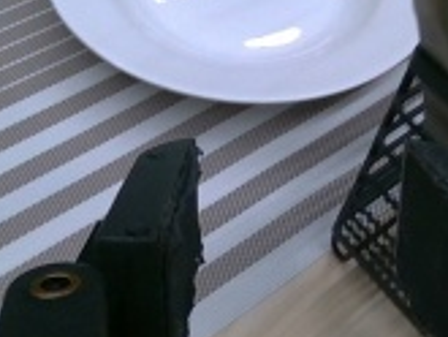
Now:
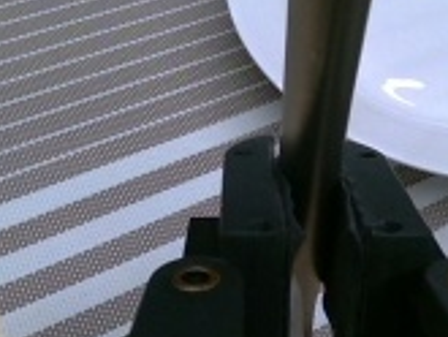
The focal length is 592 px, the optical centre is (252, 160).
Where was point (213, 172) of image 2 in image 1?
[47, 129]
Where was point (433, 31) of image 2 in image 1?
out of view
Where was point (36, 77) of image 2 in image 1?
out of view
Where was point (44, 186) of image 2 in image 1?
out of view
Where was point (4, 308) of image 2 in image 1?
out of view
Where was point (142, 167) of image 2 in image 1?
out of view
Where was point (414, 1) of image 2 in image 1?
out of view
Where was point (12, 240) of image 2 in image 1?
out of view
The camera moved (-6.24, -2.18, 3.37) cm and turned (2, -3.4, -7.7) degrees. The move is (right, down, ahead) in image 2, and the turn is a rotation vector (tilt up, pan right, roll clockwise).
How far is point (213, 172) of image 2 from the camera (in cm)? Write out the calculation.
In image 1: (47, 129)
Lens distortion: small
With the camera's turn undone = (47, 129) rotated by (-2, 3.4, 7.7) degrees = (90, 126)
Shift in x = 90 − 213 = -123 px
Pixels from centre = 90 − 252 = -162 px
Depth = (focal length × move right − pixels from centre × move ahead) / shift = (592 × (-6.24) − (-162) × 3.37) / (-123) = (-3694.08 − (-545.94)) / (-123) = -3148.14 / (-123) = 25.6 cm
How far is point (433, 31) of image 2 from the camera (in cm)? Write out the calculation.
In image 1: out of view, so can't triangulate
Estimated depth ≈ 30.9 cm
